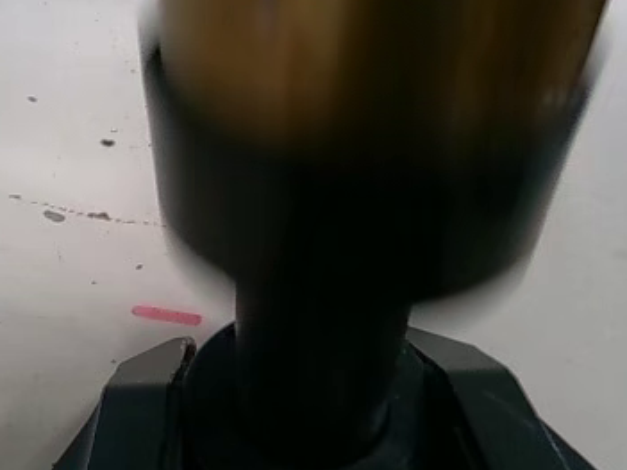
For the spot at pixel (93, 310) versus the spot at pixel (610, 290), the deeper object is the spot at pixel (610, 290).
The camera's distance to the spot at pixel (434, 349) comes out to 0.086 m.
In camera coordinates, the spot at pixel (474, 410) has a depth of 0.074 m.
The camera is separated from the spot at pixel (138, 331) by 0.112 m.
The distance from the camera to the spot at pixel (79, 224) is 0.126 m.
Measured from the camera, the spot at pixel (59, 235) is 0.124 m away.
The spot at pixel (93, 310) and the spot at pixel (79, 224) are 0.021 m apart.
The vector from the spot at pixel (474, 410) to the spot at pixel (434, 349) has a length of 0.013 m.
